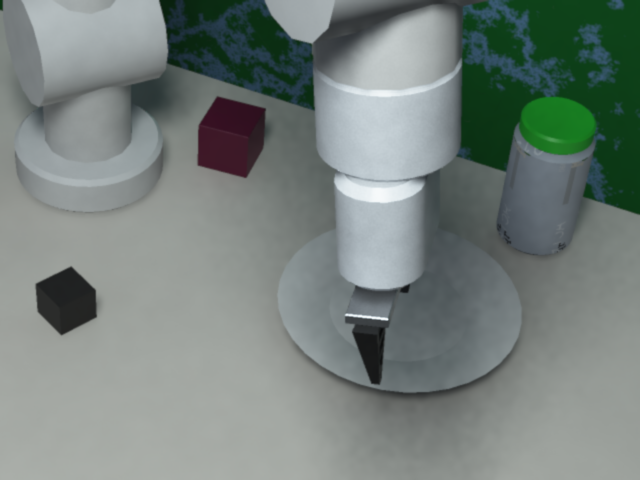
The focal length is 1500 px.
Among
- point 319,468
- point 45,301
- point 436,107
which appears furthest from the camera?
point 45,301

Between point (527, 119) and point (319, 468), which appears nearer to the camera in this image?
point (319, 468)

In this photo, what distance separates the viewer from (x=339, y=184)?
74.1 centimetres

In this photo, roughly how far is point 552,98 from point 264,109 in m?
0.250

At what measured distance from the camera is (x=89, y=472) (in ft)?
3.413

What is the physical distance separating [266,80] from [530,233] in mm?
672

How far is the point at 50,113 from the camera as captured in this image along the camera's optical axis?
1214mm

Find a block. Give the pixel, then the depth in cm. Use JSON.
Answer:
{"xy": [231, 136], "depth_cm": 126.3}

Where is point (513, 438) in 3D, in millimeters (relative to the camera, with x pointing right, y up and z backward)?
(141, -144, -1091)

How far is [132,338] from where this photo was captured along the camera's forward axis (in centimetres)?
113.8

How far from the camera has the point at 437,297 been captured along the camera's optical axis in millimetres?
1189

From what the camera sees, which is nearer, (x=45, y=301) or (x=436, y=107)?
(x=436, y=107)

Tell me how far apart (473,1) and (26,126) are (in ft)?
2.106

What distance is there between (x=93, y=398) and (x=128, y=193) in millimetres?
213

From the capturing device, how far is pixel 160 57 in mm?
1184

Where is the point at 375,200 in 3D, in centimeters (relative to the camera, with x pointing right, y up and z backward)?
(2.7, 1.9, -72.9)

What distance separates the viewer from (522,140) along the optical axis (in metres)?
1.182

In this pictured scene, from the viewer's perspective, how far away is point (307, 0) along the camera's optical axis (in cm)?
67.1
